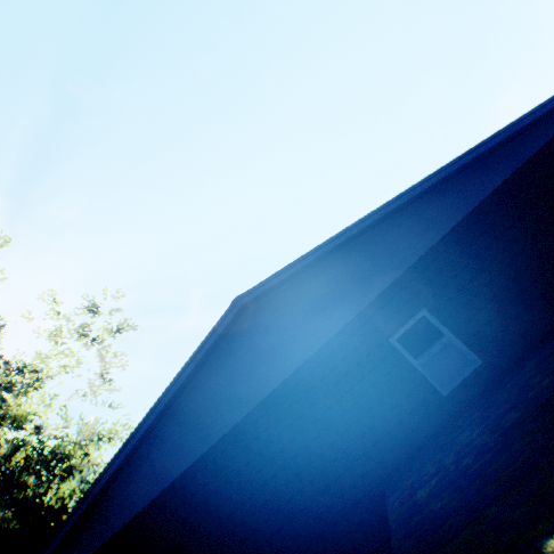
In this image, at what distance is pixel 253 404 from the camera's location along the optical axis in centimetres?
838

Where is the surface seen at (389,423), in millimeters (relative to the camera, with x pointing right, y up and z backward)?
(2331, -3030, -7153)

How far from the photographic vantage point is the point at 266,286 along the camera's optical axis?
885 centimetres

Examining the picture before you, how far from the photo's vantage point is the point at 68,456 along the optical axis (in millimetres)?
15325

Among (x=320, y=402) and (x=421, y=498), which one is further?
(x=320, y=402)

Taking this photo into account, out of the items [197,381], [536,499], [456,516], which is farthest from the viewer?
[197,381]

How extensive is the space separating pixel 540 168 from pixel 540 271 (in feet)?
8.23

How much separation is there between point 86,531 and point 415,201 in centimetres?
1132

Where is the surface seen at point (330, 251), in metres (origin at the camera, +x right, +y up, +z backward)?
(1.29, 0.58, -8.67)

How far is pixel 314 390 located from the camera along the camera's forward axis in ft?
26.2

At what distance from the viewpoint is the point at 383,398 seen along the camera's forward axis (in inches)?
290

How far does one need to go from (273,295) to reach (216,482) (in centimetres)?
454

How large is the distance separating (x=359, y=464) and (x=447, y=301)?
12.8 ft

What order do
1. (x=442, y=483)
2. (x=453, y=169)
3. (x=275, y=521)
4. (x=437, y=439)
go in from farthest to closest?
1. (x=453, y=169)
2. (x=275, y=521)
3. (x=437, y=439)
4. (x=442, y=483)

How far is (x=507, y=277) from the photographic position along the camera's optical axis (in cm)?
738

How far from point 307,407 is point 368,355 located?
5.91 feet

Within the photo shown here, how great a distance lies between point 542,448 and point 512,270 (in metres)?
4.73

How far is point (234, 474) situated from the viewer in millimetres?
7931

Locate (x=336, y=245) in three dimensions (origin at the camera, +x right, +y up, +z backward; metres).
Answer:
(1.44, 0.71, -8.60)

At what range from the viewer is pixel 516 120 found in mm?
7993

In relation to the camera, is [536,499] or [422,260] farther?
[422,260]

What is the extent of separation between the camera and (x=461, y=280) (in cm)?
771

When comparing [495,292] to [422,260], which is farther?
[422,260]
